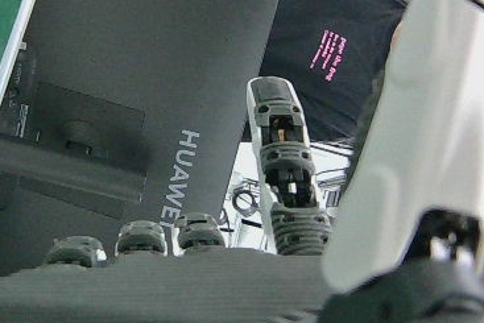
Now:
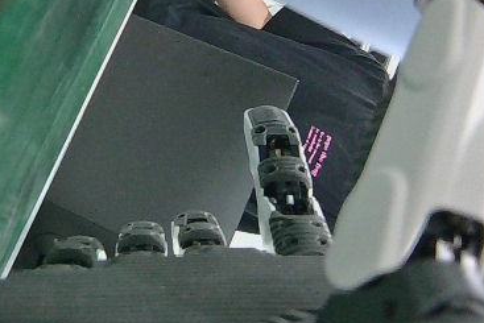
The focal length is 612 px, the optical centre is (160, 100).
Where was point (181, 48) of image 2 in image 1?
out of view
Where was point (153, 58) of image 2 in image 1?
out of view
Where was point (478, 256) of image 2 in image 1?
on the gripper
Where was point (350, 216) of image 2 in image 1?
on the gripper
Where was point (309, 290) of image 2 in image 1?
on the gripper
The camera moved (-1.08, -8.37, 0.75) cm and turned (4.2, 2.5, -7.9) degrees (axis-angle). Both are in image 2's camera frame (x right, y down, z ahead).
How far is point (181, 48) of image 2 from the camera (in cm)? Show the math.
Same point in image 1: out of view, so can't triangulate
Estimated depth: about 59.7 cm
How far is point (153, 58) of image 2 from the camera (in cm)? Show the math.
Same point in image 1: out of view, so can't triangulate
Estimated depth: about 60.3 cm
